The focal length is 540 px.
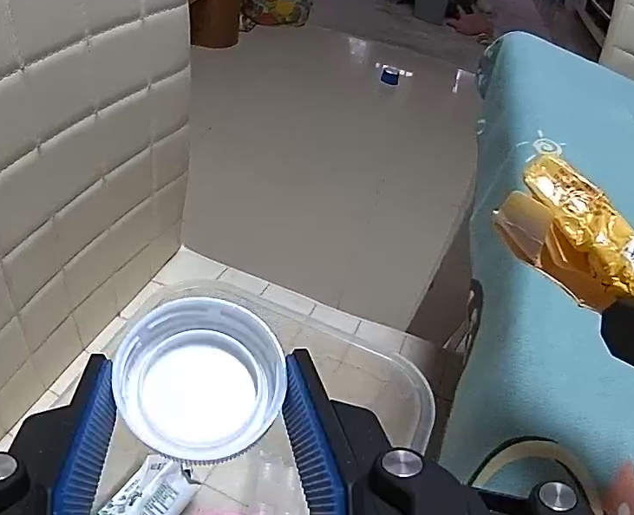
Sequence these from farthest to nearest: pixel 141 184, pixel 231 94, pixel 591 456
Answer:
pixel 231 94, pixel 141 184, pixel 591 456

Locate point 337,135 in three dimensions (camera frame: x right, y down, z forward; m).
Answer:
(0.078, -0.410, 1.787)

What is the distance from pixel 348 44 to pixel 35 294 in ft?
7.515

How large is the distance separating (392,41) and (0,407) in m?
2.570

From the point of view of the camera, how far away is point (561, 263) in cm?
15.5

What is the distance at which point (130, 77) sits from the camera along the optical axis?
1.331ft

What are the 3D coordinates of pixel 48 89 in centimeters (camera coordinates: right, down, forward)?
(-18.6, -12.0, 32.9)

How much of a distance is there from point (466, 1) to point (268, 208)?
2.277 m

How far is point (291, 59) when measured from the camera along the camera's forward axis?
7.114 feet

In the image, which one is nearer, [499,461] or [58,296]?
[499,461]

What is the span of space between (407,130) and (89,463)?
1911 mm

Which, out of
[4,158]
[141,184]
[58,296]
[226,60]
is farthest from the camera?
[226,60]

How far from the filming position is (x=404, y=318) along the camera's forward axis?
126.1 centimetres

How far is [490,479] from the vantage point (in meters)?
0.187

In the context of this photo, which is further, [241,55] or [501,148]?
[241,55]

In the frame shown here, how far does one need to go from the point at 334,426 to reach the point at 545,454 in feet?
0.441

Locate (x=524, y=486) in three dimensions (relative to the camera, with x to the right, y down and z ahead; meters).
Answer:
(0.081, 0.085, 0.177)

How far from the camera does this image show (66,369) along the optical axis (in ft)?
1.624

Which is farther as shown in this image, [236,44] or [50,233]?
[236,44]

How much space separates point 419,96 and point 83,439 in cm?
221.6

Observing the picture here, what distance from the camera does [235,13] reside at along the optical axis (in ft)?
6.953

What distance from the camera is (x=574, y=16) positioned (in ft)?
13.420

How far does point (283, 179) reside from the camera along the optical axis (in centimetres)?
155.3
